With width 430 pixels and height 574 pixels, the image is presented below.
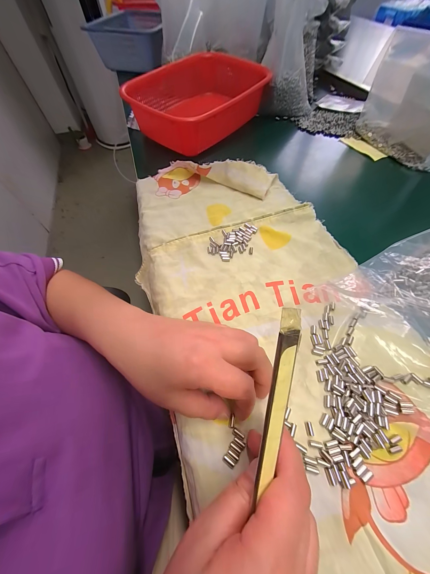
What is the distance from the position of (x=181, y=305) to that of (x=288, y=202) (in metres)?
0.245

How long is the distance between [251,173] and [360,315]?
0.262m

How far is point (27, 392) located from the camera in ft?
0.524

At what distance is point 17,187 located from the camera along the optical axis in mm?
1258

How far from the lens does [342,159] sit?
480 mm

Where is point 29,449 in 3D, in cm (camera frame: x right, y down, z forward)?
(-13.1, 11.5, 14.7)

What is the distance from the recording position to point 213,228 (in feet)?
0.997

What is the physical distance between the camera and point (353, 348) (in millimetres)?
215

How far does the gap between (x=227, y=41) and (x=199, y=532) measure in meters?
0.876

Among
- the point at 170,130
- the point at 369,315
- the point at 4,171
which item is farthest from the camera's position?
the point at 4,171

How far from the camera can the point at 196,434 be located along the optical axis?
181 millimetres

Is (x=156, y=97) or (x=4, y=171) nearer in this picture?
(x=156, y=97)

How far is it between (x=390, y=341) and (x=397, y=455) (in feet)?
0.324

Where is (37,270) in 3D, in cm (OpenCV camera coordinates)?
(-20.5, -1.9, 24.0)

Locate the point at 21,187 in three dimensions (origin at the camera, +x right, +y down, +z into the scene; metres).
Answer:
(-1.186, -0.609, 1.282)

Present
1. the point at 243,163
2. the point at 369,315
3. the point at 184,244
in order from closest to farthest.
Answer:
the point at 369,315 → the point at 184,244 → the point at 243,163

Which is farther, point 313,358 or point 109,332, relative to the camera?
point 313,358

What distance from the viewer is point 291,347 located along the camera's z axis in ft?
0.377

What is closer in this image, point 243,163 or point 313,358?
point 313,358

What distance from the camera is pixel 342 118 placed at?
474 mm

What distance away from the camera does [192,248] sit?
0.937ft

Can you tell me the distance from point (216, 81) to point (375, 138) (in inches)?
15.34

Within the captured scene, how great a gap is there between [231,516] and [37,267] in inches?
11.53
